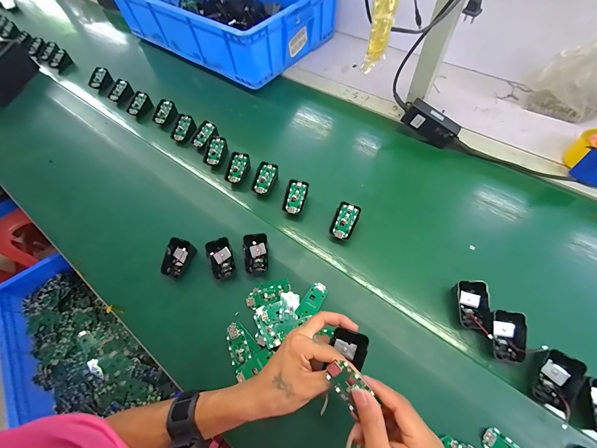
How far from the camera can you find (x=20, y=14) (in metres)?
1.328

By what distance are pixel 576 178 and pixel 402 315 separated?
0.450 meters

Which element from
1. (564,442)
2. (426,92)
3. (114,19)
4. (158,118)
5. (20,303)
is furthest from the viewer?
(114,19)

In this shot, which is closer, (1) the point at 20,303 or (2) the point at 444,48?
(2) the point at 444,48

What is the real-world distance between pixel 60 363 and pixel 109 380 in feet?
0.517

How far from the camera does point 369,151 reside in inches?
25.64

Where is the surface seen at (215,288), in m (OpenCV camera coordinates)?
(-0.147, 0.115, 0.467)

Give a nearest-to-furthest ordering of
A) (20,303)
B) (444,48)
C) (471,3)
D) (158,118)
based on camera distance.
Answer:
1. (471,3)
2. (444,48)
3. (158,118)
4. (20,303)

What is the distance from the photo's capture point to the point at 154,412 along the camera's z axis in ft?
1.016

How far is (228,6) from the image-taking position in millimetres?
864

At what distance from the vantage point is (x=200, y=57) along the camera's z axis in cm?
79.7

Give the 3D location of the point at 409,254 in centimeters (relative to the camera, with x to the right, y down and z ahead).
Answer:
(22.4, 6.3, 52.7)

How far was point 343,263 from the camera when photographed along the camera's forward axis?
18.75 inches

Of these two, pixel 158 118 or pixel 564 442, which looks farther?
pixel 158 118

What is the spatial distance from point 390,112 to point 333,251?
16.43 inches

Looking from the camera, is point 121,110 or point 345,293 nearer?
point 345,293

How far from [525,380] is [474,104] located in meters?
0.596

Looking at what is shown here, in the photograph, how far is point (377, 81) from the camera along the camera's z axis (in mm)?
753

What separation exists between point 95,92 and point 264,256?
2.713 ft

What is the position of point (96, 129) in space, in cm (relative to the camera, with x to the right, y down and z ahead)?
(-54.1, -25.4, 70.1)

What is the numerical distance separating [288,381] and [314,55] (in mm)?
861

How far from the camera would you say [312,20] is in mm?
737

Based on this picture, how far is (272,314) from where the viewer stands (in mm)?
422
